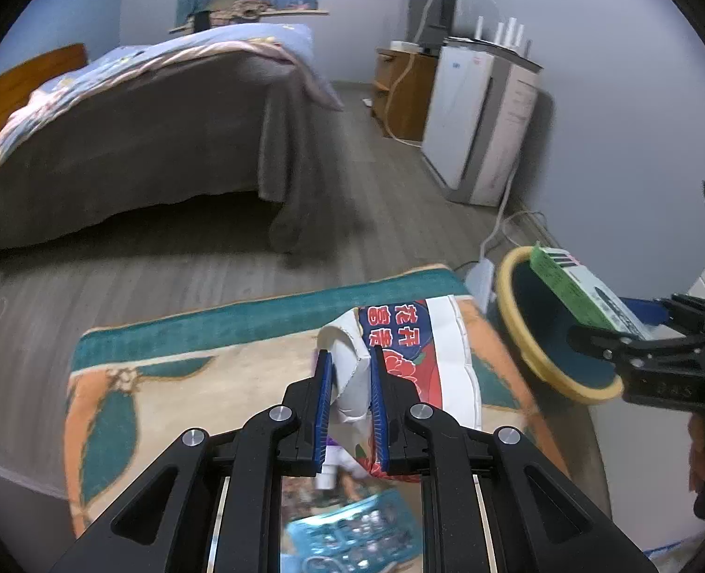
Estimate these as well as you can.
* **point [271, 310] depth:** 30cm
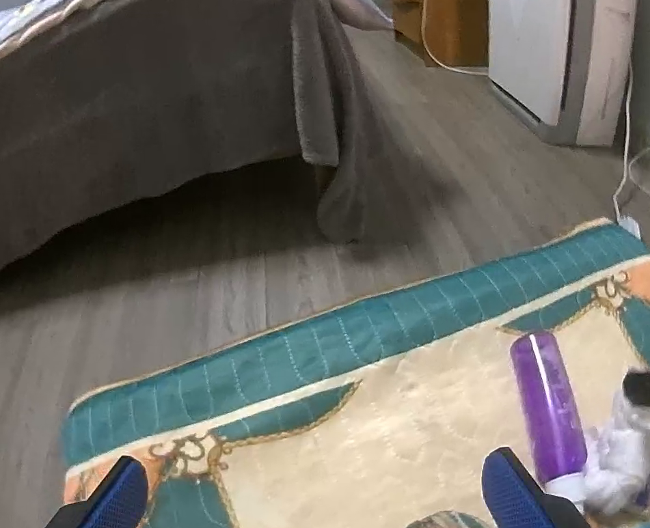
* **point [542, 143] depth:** 93cm
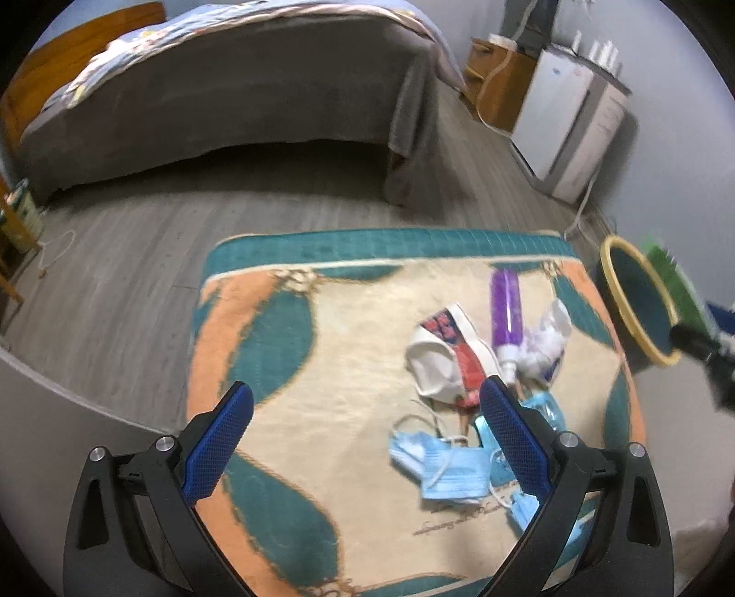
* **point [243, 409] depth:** 10cm
